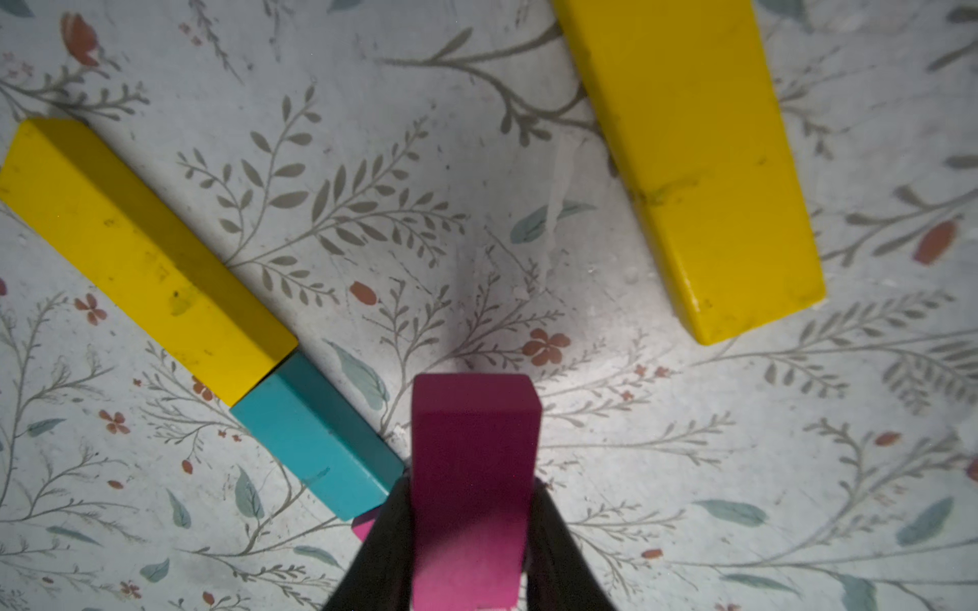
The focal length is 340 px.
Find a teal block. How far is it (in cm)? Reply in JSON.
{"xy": [297, 414], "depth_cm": 11.7}
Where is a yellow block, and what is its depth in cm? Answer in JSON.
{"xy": [69, 187], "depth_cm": 9.7}
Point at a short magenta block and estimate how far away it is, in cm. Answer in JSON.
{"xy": [477, 414], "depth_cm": 7.4}
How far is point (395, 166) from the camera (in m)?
0.098
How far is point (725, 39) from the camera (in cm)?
6.8
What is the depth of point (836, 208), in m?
0.089
